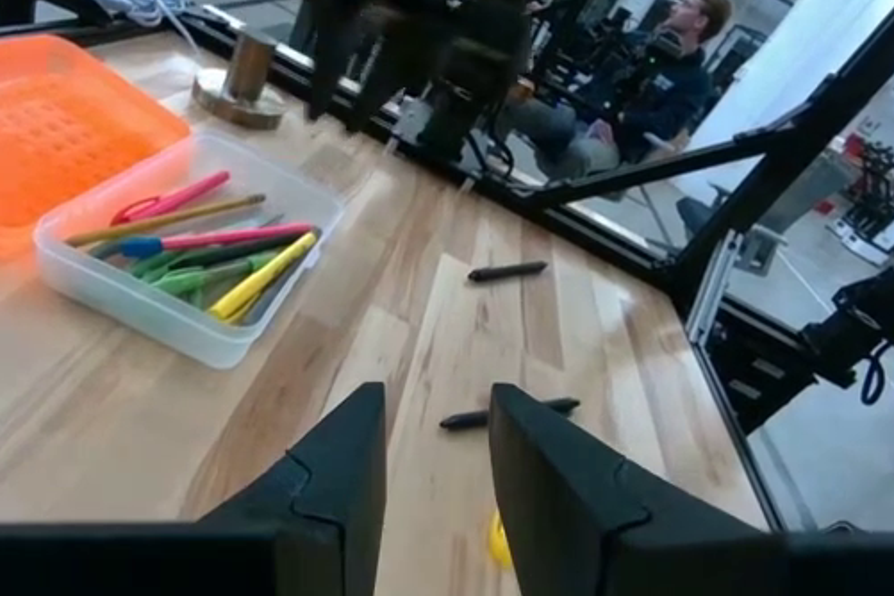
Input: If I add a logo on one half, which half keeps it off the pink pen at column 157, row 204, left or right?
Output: right
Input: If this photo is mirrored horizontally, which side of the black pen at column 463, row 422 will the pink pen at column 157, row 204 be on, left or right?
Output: right
